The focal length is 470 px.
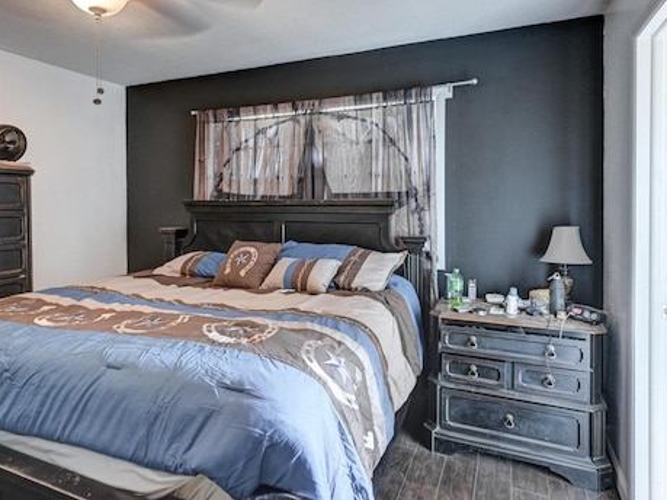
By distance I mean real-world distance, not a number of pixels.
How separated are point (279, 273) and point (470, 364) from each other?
1251 millimetres

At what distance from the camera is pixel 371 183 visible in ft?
11.5

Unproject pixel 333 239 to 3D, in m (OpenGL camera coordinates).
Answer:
(-0.01, 0.09, -3.51)

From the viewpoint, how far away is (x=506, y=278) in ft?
10.7

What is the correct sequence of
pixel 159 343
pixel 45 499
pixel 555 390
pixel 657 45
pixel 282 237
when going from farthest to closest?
1. pixel 282 237
2. pixel 555 390
3. pixel 657 45
4. pixel 159 343
5. pixel 45 499

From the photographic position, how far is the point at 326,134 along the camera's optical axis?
143 inches

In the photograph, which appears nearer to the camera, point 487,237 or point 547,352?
point 547,352

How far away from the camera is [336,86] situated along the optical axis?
367 centimetres

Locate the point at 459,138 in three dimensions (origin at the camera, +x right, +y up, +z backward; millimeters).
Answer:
(868, 781, -3313)

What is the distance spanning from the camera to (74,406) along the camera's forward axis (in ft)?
4.51

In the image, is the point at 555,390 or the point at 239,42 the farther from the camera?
the point at 239,42

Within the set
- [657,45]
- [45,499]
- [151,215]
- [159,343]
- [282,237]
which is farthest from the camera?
[151,215]

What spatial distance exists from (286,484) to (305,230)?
2.49m

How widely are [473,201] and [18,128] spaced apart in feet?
11.2

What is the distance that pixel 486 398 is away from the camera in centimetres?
270

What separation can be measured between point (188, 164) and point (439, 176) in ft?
7.61

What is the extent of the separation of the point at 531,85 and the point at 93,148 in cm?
367

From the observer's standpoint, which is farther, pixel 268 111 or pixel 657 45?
pixel 268 111

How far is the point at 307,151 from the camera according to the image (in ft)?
12.1

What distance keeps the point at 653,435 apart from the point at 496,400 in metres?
0.70

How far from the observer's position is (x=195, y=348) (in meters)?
1.58

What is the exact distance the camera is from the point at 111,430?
1.32 metres

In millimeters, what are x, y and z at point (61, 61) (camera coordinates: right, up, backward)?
(-2264, 1567, -3603)
